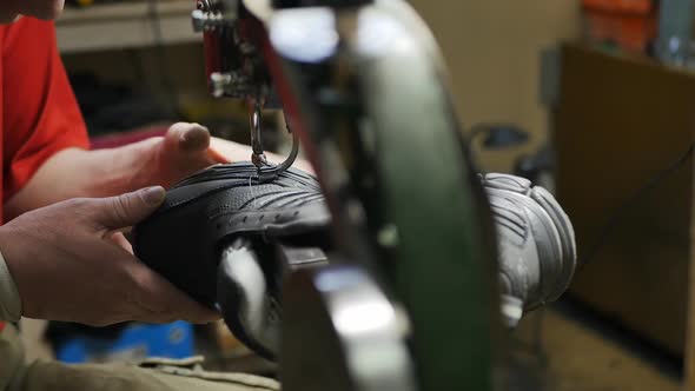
Depth to the gray shoe at pixel x=529, y=244, please.
A) 100.2 centimetres
B) 55.3 centimetres
C) 328.9 centimetres
D) 181.5 centimetres
A
